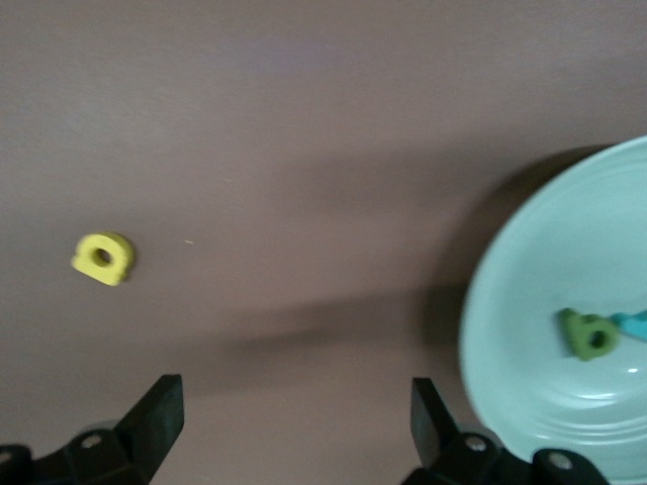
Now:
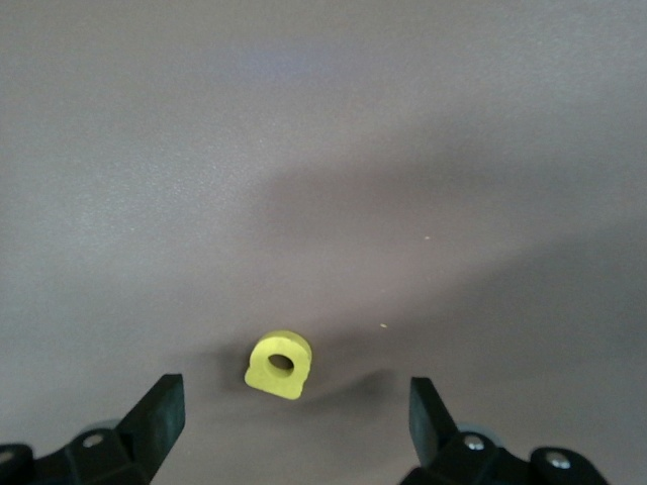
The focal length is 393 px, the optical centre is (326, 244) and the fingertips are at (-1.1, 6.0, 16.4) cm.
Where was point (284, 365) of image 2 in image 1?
[105, 258]
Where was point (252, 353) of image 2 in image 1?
[79, 243]
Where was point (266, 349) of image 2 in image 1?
[91, 242]
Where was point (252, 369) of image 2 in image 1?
[77, 256]
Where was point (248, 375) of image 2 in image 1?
[73, 259]
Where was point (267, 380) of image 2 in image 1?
[89, 266]
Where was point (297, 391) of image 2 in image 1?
[115, 280]
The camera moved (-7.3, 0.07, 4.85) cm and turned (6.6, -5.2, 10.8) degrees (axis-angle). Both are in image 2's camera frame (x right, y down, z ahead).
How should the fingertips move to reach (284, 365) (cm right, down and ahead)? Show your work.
In image 1: (105, 258)
Lens distortion: small
Corrected for the turn = (105, 258) rotated by (-6.6, 5.2, -10.8) degrees = (157, 339)
Shift in x = 157 - 284 = -127 px
Pixels from centre = 157 - 326 = -169 px
Depth = (focal length * move right - pixels from centre * move ahead) / shift = (393 * (-7.3) - (-169) * 4.85) / (-127) = (-2868.9 - (-819.65)) / (-127) = -2049.25 / (-127) = 16.1 cm
Right of the camera = (x - centre x) * depth / focal length = (284 - 326) * 16.1 / 393 = -1.7 cm
Down from the camera = (y - centre y) * depth / focal length = (365 - 244) * 16.1 / 393 = 5.0 cm
From the fingertips = (right, down, depth) - fingertips = (-1.7, 5.0, 16.1) - (-1.1, 6.0, 16.4) = (-0.6, -1.0, -0.3) cm
Between the fingers? yes
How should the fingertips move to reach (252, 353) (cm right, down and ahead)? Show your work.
In image 1: (79, 243)
Lens distortion: small
Corrected for the turn = (79, 243) rotated by (-6.6, 5.2, -10.8) degrees = (131, 329)
Shift in x = 131 - 252 = -121 px
Pixels from centre = 131 - 326 = -195 px
Depth = (focal length * move right - pixels from centre * move ahead) / shift = (393 * (-7.3) - (-195) * 4.85) / (-121) = (-2868.9 - (-945.75)) / (-121) = -1923.15 / (-121) = 15.9 cm
Right of the camera = (x - centre x) * depth / focal length = (252 - 326) * 15.9 / 393 = -3.0 cm
Down from the camera = (y - centre y) * depth / focal length = (353 - 244) * 15.9 / 393 = 4.4 cm
From the fingertips = (right, down, depth) - fingertips = (-3.0, 4.4, 15.9) - (-1.1, 6.0, 16.4) = (-1.9, -1.6, -0.5) cm
Between the fingers? maybe
